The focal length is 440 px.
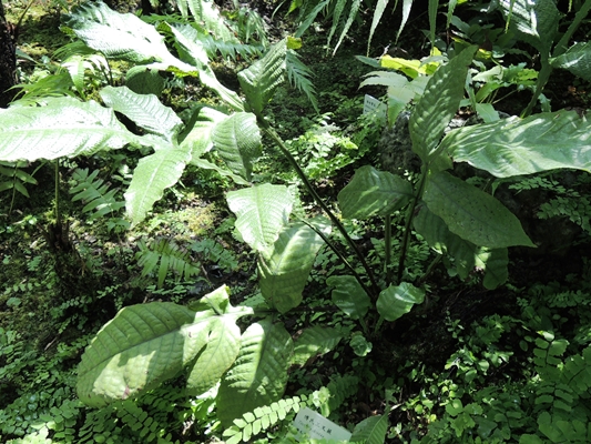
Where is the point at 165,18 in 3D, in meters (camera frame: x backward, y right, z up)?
(-2.26, -0.67, 1.04)

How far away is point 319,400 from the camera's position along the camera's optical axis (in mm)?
1391

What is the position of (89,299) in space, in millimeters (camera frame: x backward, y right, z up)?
(-2072, -976, -364)

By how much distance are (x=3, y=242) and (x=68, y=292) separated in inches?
28.5

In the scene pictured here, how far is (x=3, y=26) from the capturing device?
2373mm

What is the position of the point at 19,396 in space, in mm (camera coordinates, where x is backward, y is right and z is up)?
(-1806, -1144, -723)

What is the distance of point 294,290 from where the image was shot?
1453mm

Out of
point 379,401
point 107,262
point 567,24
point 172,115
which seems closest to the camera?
point 172,115

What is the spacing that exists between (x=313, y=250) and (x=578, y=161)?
78 centimetres

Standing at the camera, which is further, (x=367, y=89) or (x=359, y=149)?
(x=367, y=89)

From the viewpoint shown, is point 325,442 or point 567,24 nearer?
point 325,442

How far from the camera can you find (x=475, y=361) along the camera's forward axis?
5.05 feet

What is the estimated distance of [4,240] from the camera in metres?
2.50

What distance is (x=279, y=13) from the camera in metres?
4.33

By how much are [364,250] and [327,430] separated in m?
0.97

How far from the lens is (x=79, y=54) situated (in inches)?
84.3

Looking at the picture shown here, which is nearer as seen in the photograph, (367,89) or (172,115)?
(172,115)

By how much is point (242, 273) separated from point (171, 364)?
3.30 feet

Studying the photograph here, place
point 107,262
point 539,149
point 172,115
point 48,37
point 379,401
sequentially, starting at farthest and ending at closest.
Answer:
point 48,37, point 107,262, point 379,401, point 172,115, point 539,149

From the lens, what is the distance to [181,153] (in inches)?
39.5

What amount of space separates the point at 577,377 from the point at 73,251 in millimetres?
2034

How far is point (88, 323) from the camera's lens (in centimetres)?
210

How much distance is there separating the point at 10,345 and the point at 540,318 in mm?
2199
